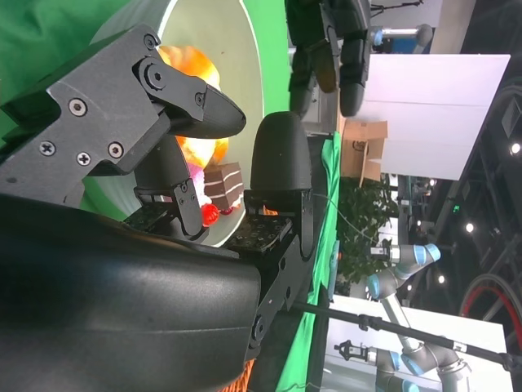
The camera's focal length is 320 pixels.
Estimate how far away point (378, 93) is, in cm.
256.9
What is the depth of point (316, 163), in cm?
132.4
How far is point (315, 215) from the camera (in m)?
1.17
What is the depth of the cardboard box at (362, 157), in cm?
273.3
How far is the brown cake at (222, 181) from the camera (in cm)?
29.2
